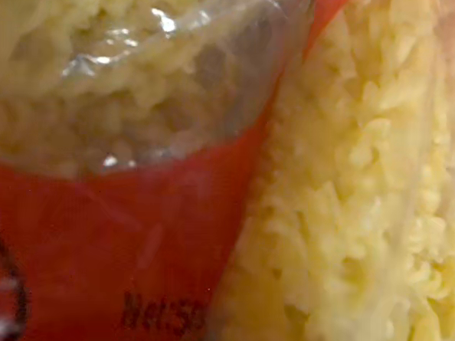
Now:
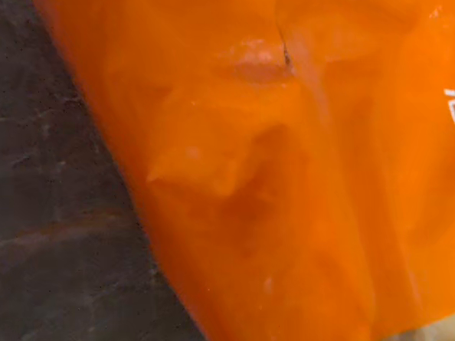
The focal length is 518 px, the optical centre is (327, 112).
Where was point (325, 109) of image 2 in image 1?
out of view
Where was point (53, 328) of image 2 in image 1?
out of view
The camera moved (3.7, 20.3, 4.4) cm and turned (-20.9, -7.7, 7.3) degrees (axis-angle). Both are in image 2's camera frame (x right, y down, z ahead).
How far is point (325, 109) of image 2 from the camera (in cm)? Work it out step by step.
Match in image 1: out of view, so can't triangulate
Estimated depth ≈ 11.5 cm
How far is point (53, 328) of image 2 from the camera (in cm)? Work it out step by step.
Match in image 1: out of view, so can't triangulate
Estimated depth ≈ 13.7 cm
